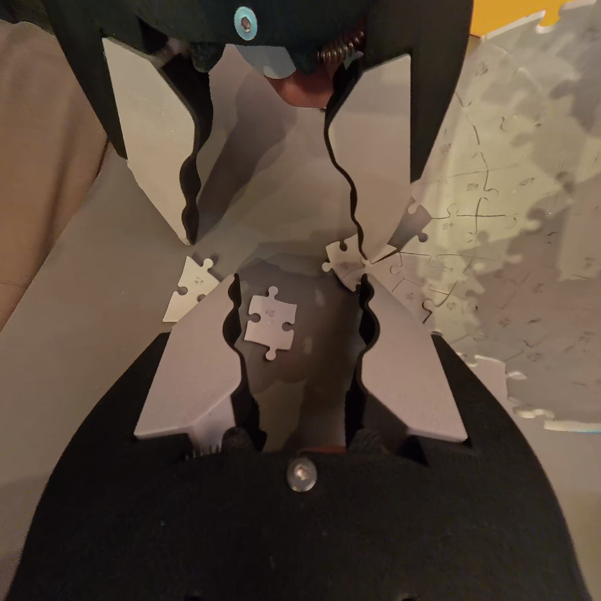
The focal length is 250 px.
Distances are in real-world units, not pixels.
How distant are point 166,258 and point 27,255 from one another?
9.6 cm

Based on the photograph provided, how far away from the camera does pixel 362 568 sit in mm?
39

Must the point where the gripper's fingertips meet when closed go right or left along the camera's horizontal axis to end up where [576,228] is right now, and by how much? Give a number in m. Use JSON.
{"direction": "right", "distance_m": 0.095}

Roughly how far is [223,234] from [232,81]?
0.124m

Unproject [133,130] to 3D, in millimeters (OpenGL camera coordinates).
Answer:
(-62, 63, -93)

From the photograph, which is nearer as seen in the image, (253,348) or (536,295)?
(536,295)

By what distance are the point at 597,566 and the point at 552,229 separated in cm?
17.0

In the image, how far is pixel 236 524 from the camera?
0.043m

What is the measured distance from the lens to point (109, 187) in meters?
0.164

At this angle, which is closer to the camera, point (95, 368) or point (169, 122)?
point (169, 122)

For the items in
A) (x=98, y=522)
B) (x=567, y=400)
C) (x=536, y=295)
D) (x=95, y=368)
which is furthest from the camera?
(x=95, y=368)

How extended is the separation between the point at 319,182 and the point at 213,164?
2.87 inches

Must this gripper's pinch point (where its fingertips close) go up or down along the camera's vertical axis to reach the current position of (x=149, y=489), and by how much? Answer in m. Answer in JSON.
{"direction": "down", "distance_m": 0.050}

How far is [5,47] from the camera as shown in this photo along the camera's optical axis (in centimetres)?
18.1

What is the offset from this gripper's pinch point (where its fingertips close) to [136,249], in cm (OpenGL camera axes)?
(-10.2, 1.7, -0.3)

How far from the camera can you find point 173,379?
7.3 centimetres

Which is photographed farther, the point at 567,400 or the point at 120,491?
the point at 567,400

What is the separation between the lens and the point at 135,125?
9.1 centimetres

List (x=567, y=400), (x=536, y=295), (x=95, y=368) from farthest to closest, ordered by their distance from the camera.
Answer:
(x=95, y=368)
(x=536, y=295)
(x=567, y=400)

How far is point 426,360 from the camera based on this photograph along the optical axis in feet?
0.264

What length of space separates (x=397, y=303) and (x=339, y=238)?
7.0cm

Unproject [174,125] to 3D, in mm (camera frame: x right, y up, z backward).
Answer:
(-45, 62, -90)

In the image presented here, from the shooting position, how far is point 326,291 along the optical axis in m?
0.154

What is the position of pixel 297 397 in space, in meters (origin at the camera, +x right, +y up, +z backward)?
(-0.002, -0.054, -0.140)

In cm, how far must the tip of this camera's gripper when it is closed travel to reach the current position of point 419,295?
7.3

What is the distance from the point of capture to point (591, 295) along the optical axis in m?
0.079

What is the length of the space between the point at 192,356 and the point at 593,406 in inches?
4.54
